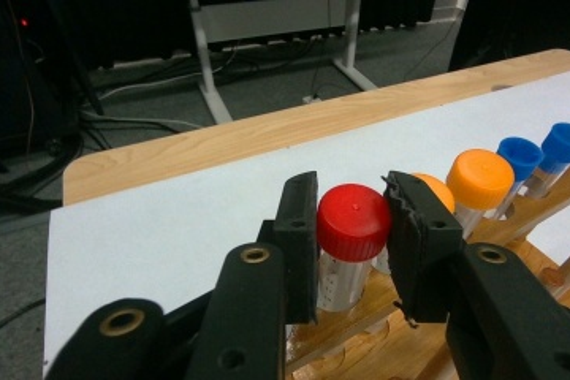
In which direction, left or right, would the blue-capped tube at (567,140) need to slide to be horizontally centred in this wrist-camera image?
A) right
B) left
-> B)
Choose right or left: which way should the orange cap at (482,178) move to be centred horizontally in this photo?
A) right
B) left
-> B)
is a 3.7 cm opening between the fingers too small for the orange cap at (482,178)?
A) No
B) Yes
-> A)
